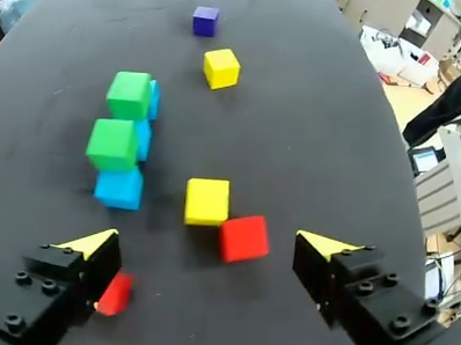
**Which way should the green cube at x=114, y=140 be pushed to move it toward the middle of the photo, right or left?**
Right.

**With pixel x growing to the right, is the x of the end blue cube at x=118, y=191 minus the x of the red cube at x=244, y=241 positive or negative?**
Negative.

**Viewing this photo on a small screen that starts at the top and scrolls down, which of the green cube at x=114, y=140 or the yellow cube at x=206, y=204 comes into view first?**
The green cube.

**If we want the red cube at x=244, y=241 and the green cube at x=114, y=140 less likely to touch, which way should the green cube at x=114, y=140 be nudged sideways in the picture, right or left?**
Left.

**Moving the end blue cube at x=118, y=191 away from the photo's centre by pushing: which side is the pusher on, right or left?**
Right.

